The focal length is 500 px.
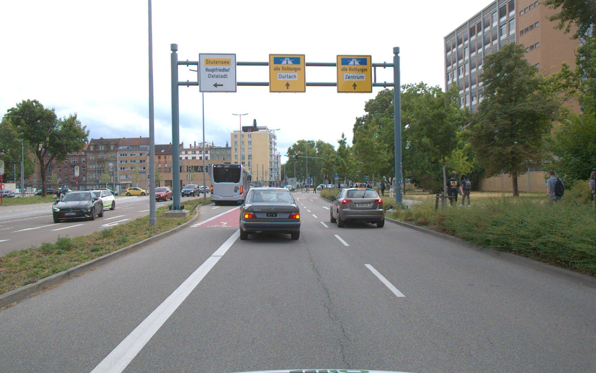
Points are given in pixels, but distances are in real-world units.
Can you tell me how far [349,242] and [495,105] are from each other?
1077 inches

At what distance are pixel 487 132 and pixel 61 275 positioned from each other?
38.1 m

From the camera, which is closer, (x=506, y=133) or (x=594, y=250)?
(x=594, y=250)

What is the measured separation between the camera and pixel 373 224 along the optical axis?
64.8 feet

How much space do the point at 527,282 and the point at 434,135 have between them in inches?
389

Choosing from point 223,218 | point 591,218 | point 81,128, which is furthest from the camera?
point 81,128

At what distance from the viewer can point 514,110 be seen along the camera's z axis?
119 feet

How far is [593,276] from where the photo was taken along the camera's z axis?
765cm

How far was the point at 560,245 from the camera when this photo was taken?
8707 millimetres

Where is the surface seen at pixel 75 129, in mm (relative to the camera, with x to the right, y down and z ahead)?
(-27081, -6101, 59822)

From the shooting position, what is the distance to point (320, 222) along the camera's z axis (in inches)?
818

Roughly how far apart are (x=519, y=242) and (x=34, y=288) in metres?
8.72

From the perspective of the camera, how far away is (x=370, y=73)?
24.4m

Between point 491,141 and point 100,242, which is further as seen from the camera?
point 491,141

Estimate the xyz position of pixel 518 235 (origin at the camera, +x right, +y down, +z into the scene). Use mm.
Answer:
(4463, 1029, 10372)

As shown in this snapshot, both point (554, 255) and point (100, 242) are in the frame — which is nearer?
point (554, 255)

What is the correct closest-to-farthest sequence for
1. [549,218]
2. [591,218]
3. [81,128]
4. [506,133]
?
[591,218] → [549,218] → [506,133] → [81,128]

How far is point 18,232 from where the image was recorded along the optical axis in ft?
63.7

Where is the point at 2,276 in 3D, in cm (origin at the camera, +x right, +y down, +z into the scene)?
(-466, 137, 778)

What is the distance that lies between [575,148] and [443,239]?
1478cm

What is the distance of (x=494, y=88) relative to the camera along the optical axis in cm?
3984

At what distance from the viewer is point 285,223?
43.0 feet

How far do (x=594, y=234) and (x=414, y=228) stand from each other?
400 inches
